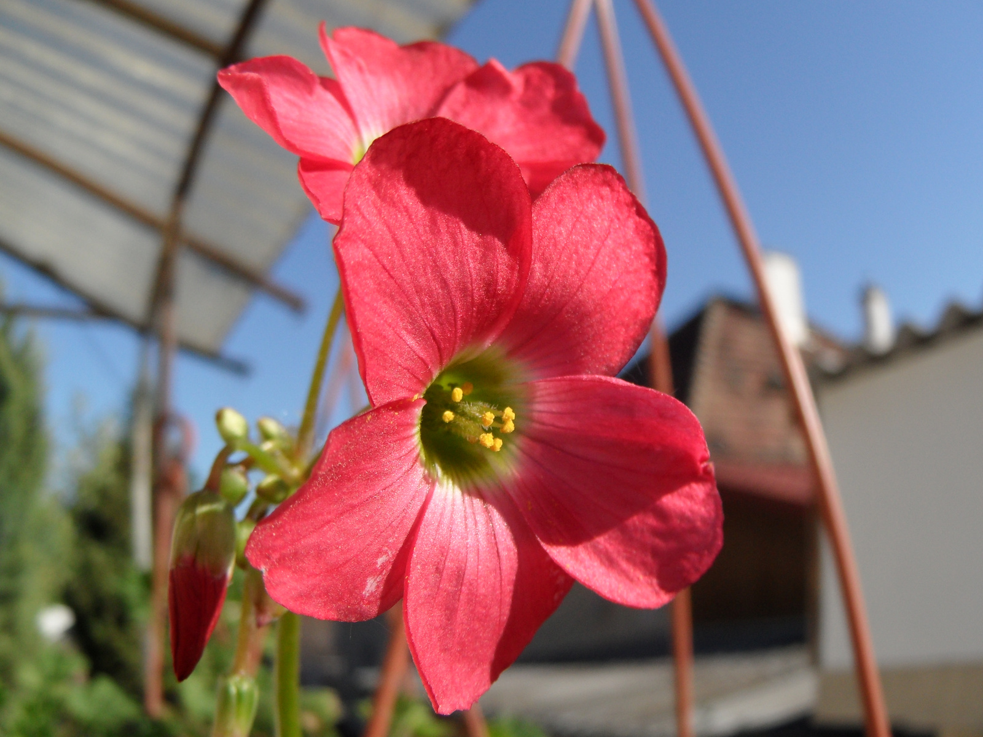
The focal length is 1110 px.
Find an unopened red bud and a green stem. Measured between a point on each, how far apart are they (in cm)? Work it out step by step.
Unopened red bud: at (199, 575), depth ~ 7.0 cm
Green stem: at (317, 379), depth ~ 7.6 cm
Gap in the image plane ~ 1.4 cm
Depth gap = 7.6 - 7.0 = 0.6 cm
Straight-line distance = sqrt(gap in the image plane**2 + depth gap**2) = sqrt(1.4**2 + 0.6**2) = 1.5 cm
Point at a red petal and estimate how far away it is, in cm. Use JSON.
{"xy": [429, 252], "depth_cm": 6.5}
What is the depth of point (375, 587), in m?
0.07
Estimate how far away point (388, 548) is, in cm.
6.7
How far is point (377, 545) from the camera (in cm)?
6.6
